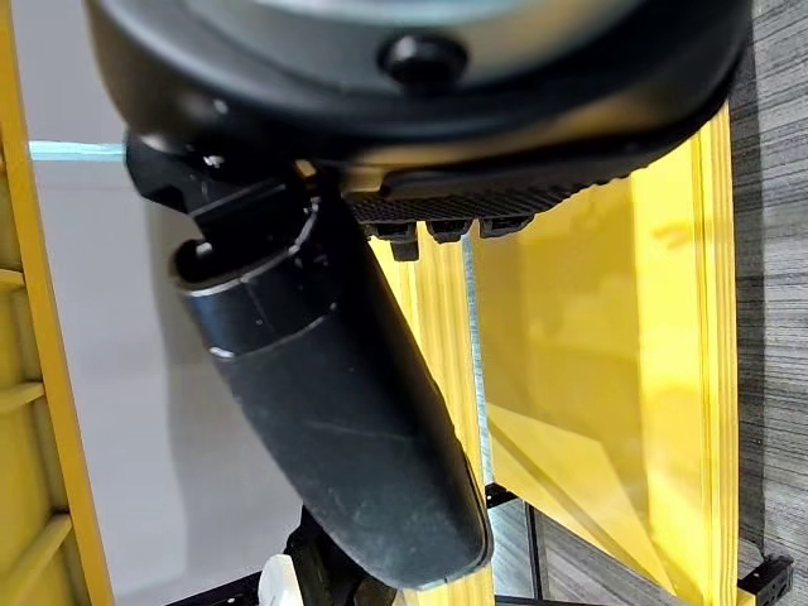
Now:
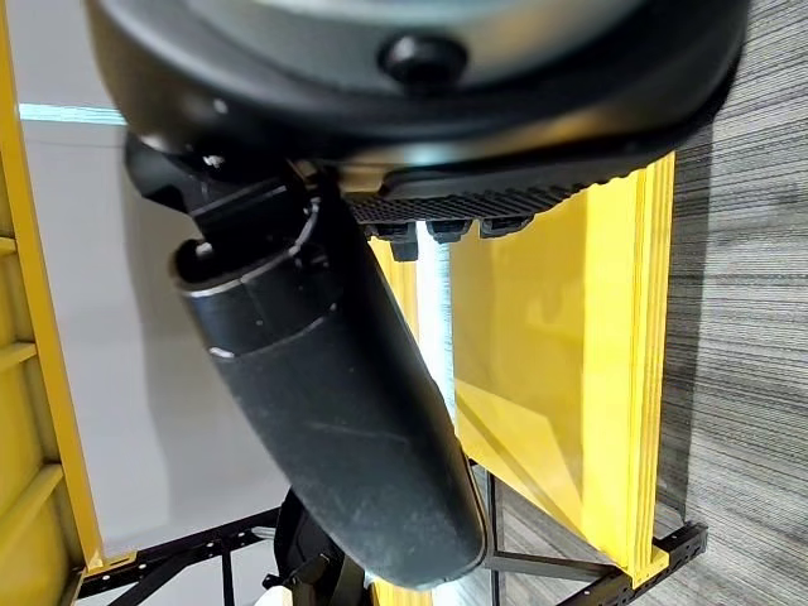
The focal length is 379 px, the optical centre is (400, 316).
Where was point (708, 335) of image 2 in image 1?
[776, 341]
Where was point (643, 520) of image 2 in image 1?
[727, 557]
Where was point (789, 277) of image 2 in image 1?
out of view
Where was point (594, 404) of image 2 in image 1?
[657, 425]
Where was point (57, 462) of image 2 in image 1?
[65, 512]
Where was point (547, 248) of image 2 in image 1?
[587, 254]
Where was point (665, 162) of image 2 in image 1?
[719, 152]
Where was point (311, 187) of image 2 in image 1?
on the gripper
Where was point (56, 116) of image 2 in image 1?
[68, 147]
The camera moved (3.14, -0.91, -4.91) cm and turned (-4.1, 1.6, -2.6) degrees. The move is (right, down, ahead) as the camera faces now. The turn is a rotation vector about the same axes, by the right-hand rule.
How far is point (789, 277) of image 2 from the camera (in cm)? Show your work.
Same point in image 1: out of view, so can't triangulate
Depth ≈ 51.1 cm
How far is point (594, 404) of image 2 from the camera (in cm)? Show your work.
Same point in image 1: (657, 425)
Lens distortion: small
With the camera's turn undone = (657, 425) rotated by (4.1, -1.6, 2.6) degrees = (633, 405)
Shift in x = 633 - 594 = 39 px
Pixels from centre = 633 - 400 = 233 px
Depth = (focal length * move right - pixels from centre * move ahead) / shift = (379 * 3.14 - 233 * (-4.91)) / 39 = (1190.06 - (-1144.03)) / 39 = 2334.09 / 39 = 59.8 cm
